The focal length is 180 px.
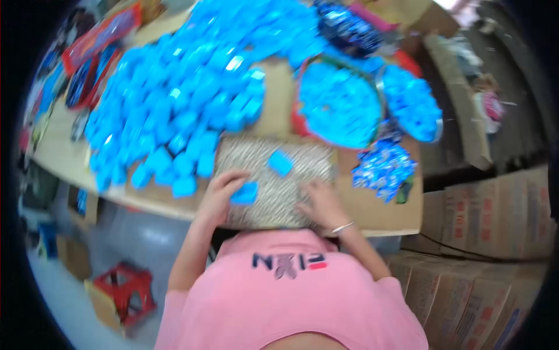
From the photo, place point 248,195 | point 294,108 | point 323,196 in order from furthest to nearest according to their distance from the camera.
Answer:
point 294,108
point 323,196
point 248,195

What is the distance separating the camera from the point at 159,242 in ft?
3.110

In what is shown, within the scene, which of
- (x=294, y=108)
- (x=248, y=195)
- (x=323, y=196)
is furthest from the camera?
(x=294, y=108)

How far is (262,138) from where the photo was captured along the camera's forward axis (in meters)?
0.446

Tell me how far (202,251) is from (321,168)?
356 millimetres

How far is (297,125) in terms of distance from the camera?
1.549ft

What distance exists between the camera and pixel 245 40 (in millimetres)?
493

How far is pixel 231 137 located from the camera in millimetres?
436

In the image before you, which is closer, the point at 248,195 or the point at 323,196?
the point at 248,195

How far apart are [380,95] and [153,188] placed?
0.744 metres

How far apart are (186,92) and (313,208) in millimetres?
422

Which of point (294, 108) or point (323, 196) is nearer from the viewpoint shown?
point (323, 196)

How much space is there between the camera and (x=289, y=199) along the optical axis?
1.458 feet

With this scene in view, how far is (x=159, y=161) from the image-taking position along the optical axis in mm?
359

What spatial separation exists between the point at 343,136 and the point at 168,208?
1.733ft

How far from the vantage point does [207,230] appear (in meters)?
0.311

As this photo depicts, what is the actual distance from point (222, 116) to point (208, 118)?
37 mm

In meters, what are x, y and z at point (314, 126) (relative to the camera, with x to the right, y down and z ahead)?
(0.064, -0.137, 0.474)

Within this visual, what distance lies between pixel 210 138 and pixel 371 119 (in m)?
0.468

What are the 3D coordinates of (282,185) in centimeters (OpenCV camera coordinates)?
(-2.1, 2.1, 45.2)

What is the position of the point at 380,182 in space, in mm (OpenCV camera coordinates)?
(287, 18, 527)

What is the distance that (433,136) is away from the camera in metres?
0.526
